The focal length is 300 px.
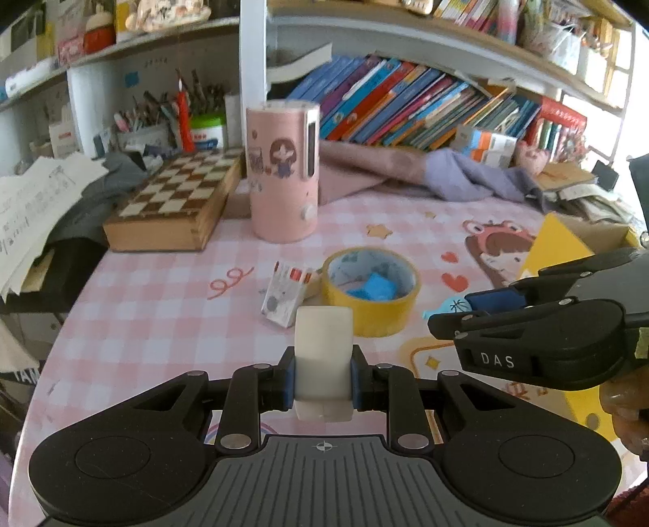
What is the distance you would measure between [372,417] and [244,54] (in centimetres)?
52.0

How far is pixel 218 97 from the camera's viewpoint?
589mm

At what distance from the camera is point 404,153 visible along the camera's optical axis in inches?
18.68

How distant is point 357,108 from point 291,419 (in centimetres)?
55.9

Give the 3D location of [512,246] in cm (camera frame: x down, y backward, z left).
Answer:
(-5.2, -40.7, -29.0)

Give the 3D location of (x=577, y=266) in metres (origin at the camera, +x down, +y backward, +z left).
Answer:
(-0.008, -0.146, -0.163)

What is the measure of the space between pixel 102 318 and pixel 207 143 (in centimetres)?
40.9

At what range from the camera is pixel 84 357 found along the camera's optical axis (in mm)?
223

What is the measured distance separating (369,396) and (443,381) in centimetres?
2.5

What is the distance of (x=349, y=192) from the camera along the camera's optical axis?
0.475m

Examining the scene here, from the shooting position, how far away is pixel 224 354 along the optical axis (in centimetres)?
24.9

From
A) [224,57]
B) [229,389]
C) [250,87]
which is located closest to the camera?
[229,389]

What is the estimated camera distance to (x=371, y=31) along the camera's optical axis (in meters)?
0.553

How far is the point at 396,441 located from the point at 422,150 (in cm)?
66.4

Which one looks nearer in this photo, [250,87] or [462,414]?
[462,414]

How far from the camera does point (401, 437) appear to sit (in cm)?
6.1

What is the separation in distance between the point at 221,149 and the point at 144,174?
15.8 centimetres

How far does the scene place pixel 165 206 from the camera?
1.123 feet

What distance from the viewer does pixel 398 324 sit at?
27.1 centimetres

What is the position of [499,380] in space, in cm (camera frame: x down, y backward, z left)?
(9.2, -23.3, -15.8)

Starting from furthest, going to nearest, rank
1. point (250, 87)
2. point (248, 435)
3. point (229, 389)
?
point (250, 87), point (229, 389), point (248, 435)

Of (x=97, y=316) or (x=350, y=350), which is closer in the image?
(x=350, y=350)

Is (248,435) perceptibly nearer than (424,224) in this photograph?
Yes
